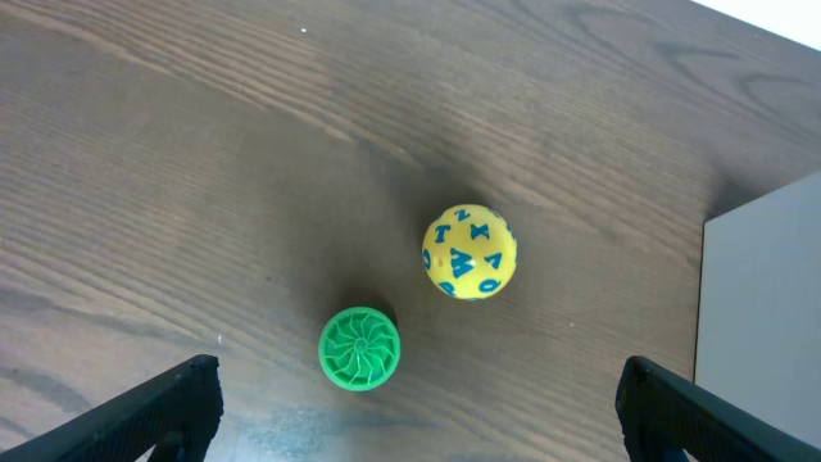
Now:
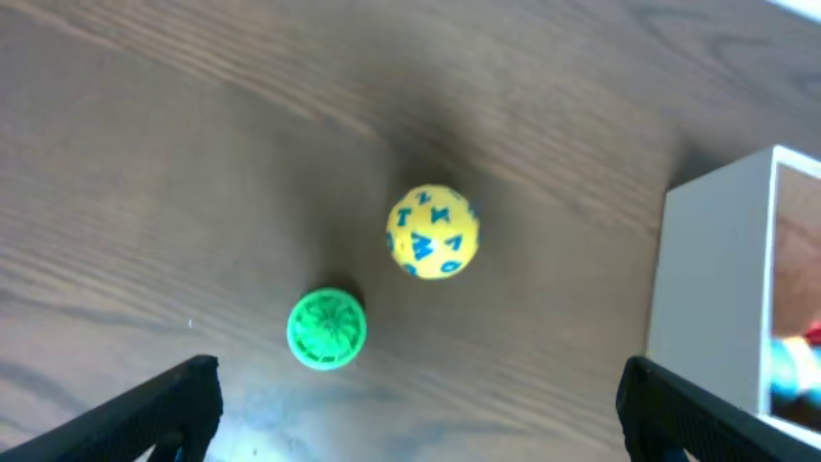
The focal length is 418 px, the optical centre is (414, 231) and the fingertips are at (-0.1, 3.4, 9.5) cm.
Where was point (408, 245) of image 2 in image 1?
[447, 262]
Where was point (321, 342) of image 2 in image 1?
[354, 361]
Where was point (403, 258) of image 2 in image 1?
[441, 275]
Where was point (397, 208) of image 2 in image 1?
[434, 225]
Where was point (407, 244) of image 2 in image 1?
[445, 261]
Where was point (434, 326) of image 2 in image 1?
[469, 350]
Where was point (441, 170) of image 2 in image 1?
[475, 192]
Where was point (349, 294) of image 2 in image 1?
[382, 313]
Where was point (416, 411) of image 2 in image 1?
[449, 441]
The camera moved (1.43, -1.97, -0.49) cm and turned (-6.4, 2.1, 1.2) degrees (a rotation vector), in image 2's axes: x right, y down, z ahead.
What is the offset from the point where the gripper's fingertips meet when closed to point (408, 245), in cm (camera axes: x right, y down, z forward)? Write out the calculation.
Match in image 1: (447, 262)
Lens distortion: small
With the camera's turn undone = (447, 262) rotated by (6.4, -2.1, -1.2) degrees = (432, 215)
Disparity in y = 215 − 245 = -30 px
Pixels from centre = 215 − 231 = -16 px
Depth = (focal length × move down − pixels from centre × move ahead) / disparity = (418 × (-1.97) − (-16) × (-0.49)) / (-30) = (-823.46 − 7.84) / (-30) = -831.3 / (-30) = 27.7 cm
Right of the camera = (x − centre x) × depth / focal length = (408 − 414) × 27.7 / 418 = -0.4 cm
Down from the camera = (y − centre y) × depth / focal length = (245 − 231) × 27.7 / 418 = 0.9 cm
From the fingertips = (right, down, depth) − fingertips = (-0.4, 0.9, 27.7) − (-0.1, 3.4, 9.5) = (-0.3, -2.5, 18.2) cm
Would closing now pinch that exact spot? no
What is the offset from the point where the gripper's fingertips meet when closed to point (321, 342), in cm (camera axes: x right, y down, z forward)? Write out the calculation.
Match in image 1: (354, 361)
Lens distortion: small
With the camera's turn undone = (354, 361) rotated by (6.4, -2.1, -1.2) degrees = (342, 313)
Disparity in y = 313 − 342 = -29 px
Pixels from centre = 313 − 231 = 82 px
Depth = (focal length × move down − pixels from centre × move ahead) / disparity = (418 × (-1.97) − 82 × (-0.49)) / (-29) = (-823.46 − (-40.18)) / (-29) = -783.28 / (-29) = 27.0 cm
Right of the camera = (x − centre x) × depth / focal length = (321 − 414) × 27.0 / 418 = -6.0 cm
Down from the camera = (y − centre y) × depth / focal length = (342 − 231) × 27.0 / 418 = 7.2 cm
From the fingertips = (right, down, depth) − fingertips = (-6.0, 7.2, 27.0) − (-0.1, 3.4, 9.5) = (-5.9, 3.8, 17.5) cm
Would closing now pinch that exact spot? no
